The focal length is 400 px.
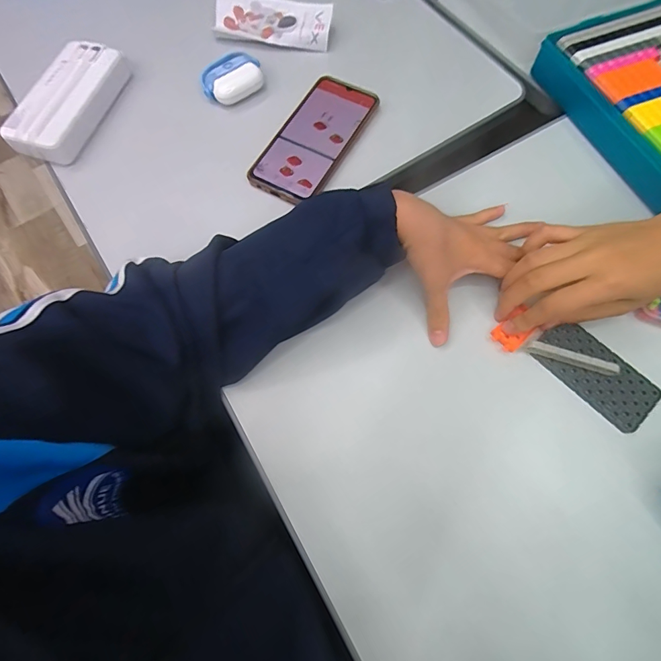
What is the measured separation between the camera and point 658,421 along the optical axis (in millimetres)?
329

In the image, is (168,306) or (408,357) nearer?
(168,306)

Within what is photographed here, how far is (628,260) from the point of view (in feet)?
0.954

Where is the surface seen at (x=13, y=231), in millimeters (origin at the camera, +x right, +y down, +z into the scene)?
(-890, -278, 1113)

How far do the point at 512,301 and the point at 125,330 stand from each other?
0.301 m

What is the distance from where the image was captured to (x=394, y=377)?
347mm

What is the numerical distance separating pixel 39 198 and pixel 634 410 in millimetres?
1404

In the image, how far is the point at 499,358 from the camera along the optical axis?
13.66 inches

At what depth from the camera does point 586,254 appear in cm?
30.1

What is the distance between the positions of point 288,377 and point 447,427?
143 millimetres

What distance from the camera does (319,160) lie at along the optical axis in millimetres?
406

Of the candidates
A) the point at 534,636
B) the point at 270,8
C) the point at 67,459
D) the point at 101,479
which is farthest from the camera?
the point at 270,8

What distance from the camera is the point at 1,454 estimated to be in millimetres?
190

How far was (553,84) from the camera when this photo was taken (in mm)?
434

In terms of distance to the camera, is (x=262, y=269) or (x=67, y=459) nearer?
(x=67, y=459)

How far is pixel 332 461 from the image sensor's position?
0.336 m

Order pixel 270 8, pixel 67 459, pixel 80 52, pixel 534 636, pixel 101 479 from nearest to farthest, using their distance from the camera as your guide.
pixel 67 459 → pixel 101 479 → pixel 534 636 → pixel 80 52 → pixel 270 8

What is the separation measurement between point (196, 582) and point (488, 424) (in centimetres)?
24.6

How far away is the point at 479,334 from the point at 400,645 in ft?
0.814

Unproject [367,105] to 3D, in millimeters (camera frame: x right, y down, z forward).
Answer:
(40, -244, 430)

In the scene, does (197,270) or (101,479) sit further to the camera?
(197,270)

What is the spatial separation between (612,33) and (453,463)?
0.482m

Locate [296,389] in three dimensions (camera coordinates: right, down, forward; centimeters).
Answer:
(-3.0, 5.1, 34.6)
